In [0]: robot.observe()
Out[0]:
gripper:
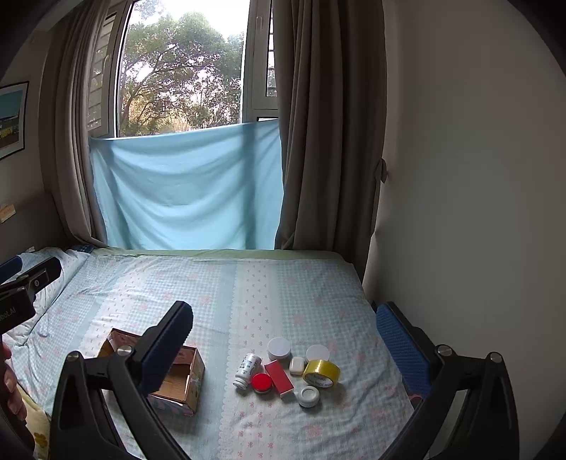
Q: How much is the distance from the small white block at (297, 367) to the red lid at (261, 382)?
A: 11.9 centimeters
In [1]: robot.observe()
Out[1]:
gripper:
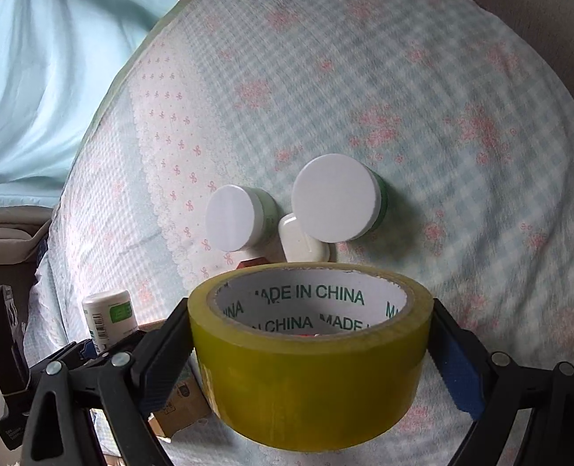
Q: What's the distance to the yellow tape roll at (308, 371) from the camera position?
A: 6.8 centimeters
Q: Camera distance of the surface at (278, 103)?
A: 28.4 centimeters
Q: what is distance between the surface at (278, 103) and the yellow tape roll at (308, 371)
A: 28.6 centimeters
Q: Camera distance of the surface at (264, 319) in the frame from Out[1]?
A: 13.9 centimeters
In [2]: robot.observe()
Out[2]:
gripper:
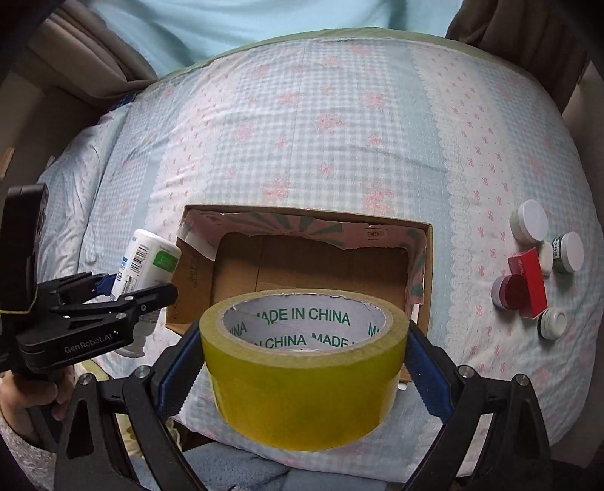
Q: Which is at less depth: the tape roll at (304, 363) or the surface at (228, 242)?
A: The tape roll at (304, 363)
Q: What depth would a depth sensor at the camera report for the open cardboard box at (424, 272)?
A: 21.5 centimeters
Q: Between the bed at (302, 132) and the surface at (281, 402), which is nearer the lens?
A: The surface at (281, 402)
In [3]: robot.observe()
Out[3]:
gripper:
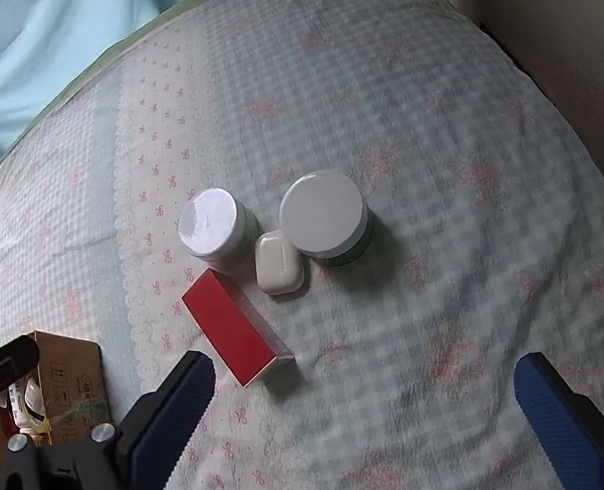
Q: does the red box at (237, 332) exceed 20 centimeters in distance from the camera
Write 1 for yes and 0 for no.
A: 1
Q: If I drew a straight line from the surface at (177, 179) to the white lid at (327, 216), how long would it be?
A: 23.0 centimeters
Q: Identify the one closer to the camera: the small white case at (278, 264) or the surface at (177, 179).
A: The small white case at (278, 264)
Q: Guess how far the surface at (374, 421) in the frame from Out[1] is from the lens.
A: 7.3 centimeters
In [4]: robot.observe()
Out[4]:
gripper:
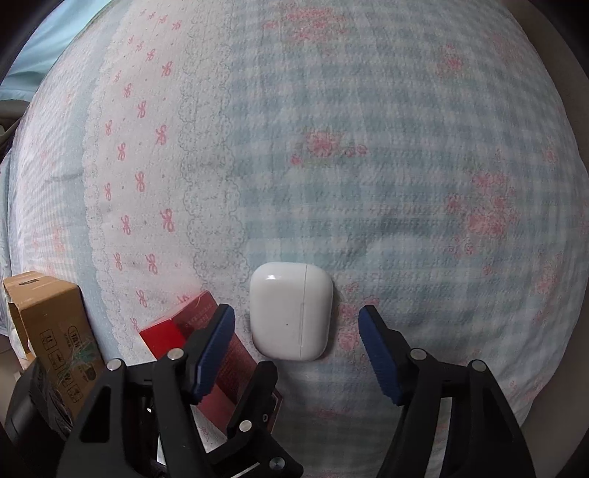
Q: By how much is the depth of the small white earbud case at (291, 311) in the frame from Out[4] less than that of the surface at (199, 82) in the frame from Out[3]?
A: 34.9 centimeters
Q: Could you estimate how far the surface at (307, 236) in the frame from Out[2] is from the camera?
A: 32.5 centimeters
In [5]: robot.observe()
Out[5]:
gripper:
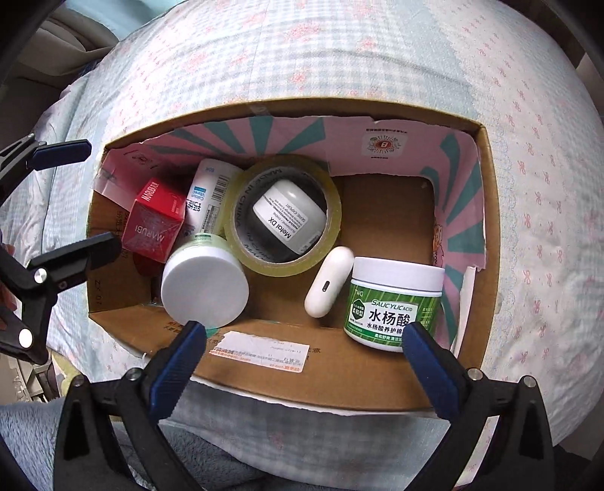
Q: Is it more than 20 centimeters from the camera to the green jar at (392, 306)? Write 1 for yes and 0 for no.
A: 0
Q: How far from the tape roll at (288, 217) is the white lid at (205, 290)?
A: 7.9 centimeters
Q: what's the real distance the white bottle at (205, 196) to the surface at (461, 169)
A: 19.5 centimeters
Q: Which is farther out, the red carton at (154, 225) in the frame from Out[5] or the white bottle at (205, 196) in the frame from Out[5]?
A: The white bottle
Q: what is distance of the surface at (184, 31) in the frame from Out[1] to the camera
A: 38.4 centimeters
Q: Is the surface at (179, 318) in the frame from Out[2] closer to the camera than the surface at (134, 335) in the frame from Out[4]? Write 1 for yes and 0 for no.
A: 0
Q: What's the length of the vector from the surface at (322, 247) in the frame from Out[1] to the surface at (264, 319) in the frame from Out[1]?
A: 12.7 centimeters
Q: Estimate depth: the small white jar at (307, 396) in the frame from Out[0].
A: 44.6 centimeters
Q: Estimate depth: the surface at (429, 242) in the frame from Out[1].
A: 20.9 centimeters
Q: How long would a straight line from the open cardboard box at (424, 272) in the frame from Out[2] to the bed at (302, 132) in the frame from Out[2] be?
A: 31.5 centimeters
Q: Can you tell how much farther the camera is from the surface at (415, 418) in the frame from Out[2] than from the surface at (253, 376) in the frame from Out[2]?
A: 18.6 centimeters
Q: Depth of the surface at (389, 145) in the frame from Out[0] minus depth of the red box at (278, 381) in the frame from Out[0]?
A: 35.6 centimeters
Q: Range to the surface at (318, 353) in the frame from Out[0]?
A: 55.5 centimeters
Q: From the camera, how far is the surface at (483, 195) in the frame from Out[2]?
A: 28.4 centimeters
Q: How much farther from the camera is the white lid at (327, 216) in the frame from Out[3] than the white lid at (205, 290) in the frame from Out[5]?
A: 12.0 centimeters
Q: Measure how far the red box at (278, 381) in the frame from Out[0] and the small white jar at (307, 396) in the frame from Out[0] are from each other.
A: 8.9 centimeters
